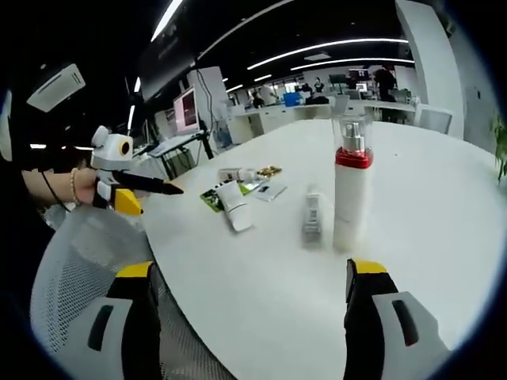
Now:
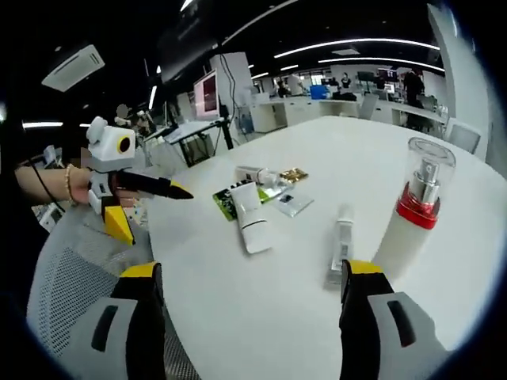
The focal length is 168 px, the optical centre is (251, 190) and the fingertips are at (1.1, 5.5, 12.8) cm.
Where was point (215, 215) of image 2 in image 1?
[203, 210]
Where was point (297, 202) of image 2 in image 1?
[273, 190]
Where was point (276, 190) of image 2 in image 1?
[255, 184]
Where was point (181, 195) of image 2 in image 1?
[174, 190]
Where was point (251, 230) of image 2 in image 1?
[236, 212]
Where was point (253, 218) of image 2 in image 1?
[237, 203]
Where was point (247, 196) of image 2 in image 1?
[230, 191]
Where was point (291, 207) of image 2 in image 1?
[268, 194]
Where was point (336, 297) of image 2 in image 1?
[313, 253]
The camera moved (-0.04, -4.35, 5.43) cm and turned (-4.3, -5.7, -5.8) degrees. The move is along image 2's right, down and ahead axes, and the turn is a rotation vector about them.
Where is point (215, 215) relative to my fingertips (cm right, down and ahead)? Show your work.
Same point in image 1: (203, 210)
Lens distortion: small
Corrected for the turn = (203, 210) rotated by (4.3, 5.7, 5.8) degrees = (220, 193)
Shift in y = 193 − 215 = -22 px
Pixels from centre = 193 − 190 = 3 px
Depth = (focal length × move down − pixels from centre × move ahead) / shift = (168 × (-4.35) − 3 × 5.43) / (-22) = (-730.8 − 16.29) / (-22) = -747.09 / (-22) = 34.0 cm
Right of the camera ≈ -7.5 cm
Down from the camera ≈ 5.2 cm
From the fingertips = (right, down, depth) − fingertips = (-7.5, 5.2, 34.0) − (1.1, 5.5, 12.8) = (-8.6, -0.3, 21.2) cm
Between the fingers? no
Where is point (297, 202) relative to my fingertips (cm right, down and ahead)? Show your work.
Same point in image 1: (273, 190)
Lens distortion: small
Corrected for the turn = (273, 190) rotated by (4.3, 5.7, 5.8) degrees = (291, 180)
Shift in y = 180 − 202 = -22 px
Pixels from centre = 180 − 190 = -10 px
Depth = (focal length × move down − pixels from centre × move ahead) / shift = (168 × (-4.35) − (-10) × 5.43) / (-22) = (-730.8 − (-54.3)) / (-22) = -676.5 / (-22) = 30.8 cm
Right of the camera ≈ 8.7 cm
Down from the camera ≈ 2.2 cm
From the fingertips = (right, down, depth) − fingertips = (8.7, 2.2, 30.8) − (1.1, 5.5, 12.8) = (7.6, -3.3, 18.0) cm
Between the fingers? no
